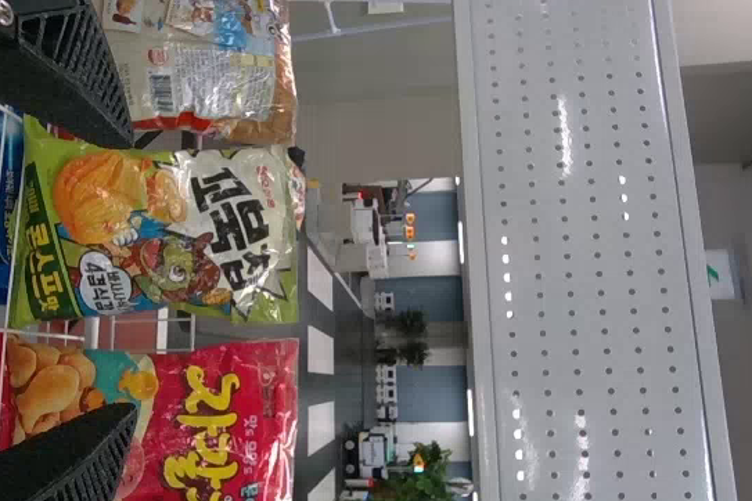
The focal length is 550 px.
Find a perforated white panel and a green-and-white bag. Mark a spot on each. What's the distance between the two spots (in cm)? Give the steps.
Perforated white panel: pixel (575, 278), depth ≈ 45.2 cm
Green-and-white bag: pixel (159, 235), depth ≈ 42.8 cm
Offset in the image plane ≈ 33.8 cm
Depth offset = 45.2 - 42.8 = 2.4 cm
Distance = √(offset in the image plane² + depth offset²) = √(33.8² + 2.4²) = 33.9 cm
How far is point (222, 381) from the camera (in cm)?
42.7
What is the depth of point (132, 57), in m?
0.452
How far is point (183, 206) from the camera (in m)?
0.441
